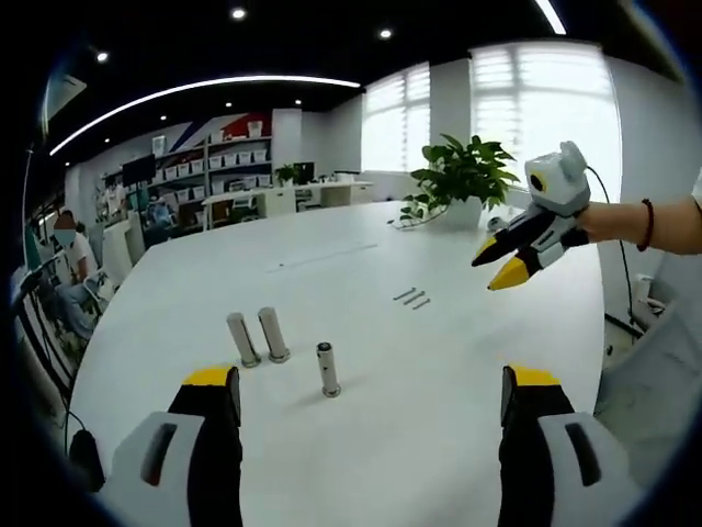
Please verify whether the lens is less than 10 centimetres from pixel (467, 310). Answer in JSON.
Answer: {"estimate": false}
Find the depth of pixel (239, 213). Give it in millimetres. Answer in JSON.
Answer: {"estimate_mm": 4079}
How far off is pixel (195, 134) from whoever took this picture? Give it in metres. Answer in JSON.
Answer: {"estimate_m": 3.519}
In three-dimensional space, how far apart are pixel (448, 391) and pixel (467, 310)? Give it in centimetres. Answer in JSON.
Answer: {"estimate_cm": 16.8}
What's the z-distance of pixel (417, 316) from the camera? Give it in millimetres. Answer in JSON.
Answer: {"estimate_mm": 330}
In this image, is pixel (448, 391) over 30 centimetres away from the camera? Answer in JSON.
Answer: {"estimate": false}
